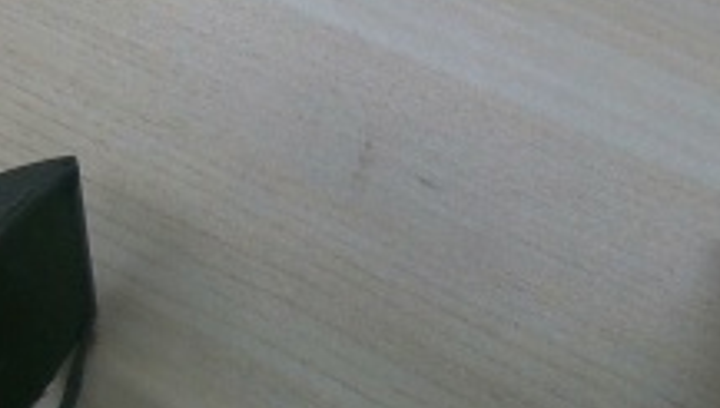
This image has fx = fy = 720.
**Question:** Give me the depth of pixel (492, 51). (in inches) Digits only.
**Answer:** 4.6

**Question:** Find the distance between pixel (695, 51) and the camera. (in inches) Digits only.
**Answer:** 4.5

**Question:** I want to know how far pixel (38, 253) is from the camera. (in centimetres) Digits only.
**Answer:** 7.3

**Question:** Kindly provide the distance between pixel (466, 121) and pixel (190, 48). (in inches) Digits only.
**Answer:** 1.8

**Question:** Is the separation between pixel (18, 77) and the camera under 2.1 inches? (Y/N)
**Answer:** N.

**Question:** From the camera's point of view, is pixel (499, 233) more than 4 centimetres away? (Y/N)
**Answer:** Y.

